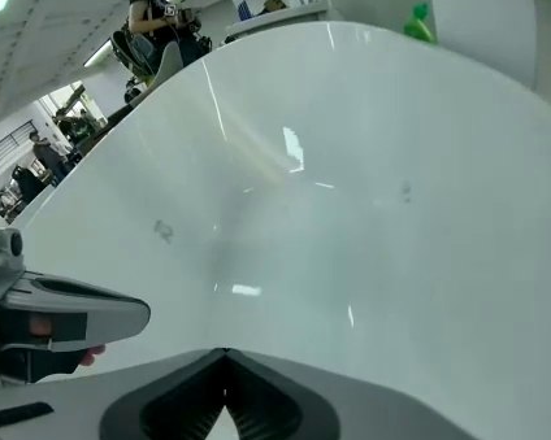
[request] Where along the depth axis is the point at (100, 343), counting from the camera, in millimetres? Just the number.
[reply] 78
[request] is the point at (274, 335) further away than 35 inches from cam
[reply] No.
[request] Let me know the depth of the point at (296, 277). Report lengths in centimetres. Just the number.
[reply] 48.4
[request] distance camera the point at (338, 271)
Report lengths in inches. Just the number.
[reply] 18.3
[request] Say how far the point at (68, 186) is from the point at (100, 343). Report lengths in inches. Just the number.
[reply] 12.5
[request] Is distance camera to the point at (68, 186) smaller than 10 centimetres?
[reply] No.
